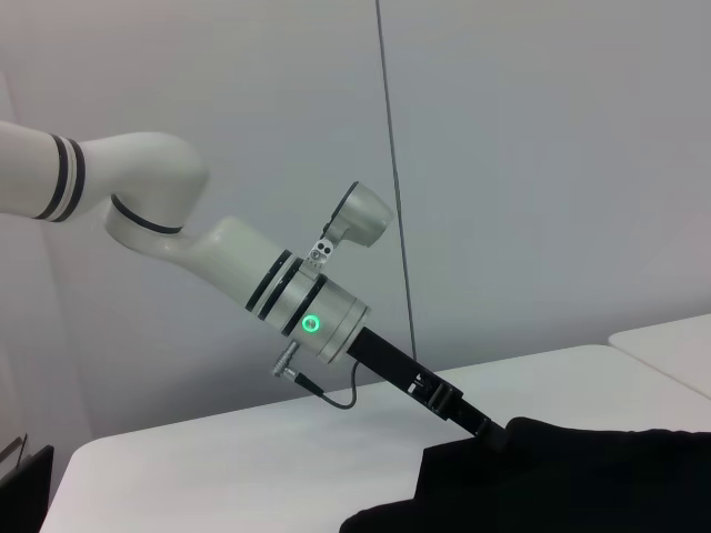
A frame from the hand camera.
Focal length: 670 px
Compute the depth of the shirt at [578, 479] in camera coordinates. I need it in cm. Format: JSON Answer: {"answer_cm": 50.9}
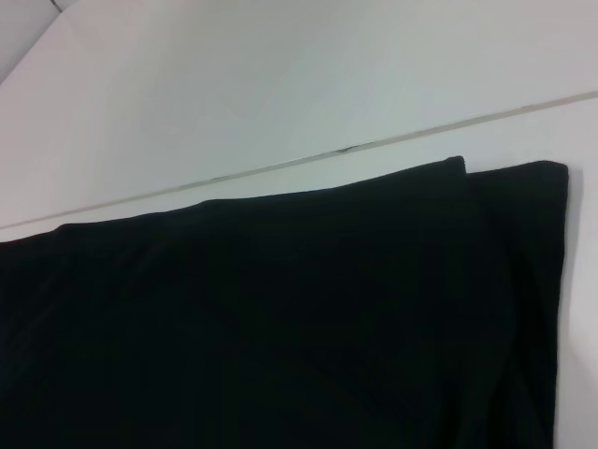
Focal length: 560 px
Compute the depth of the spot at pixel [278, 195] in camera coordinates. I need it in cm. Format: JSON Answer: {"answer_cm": 39.6}
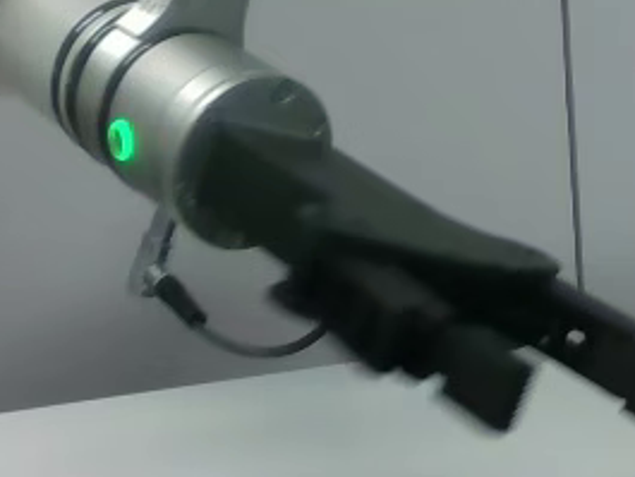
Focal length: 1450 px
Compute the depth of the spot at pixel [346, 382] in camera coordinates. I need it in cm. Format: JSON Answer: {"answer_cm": 77.0}
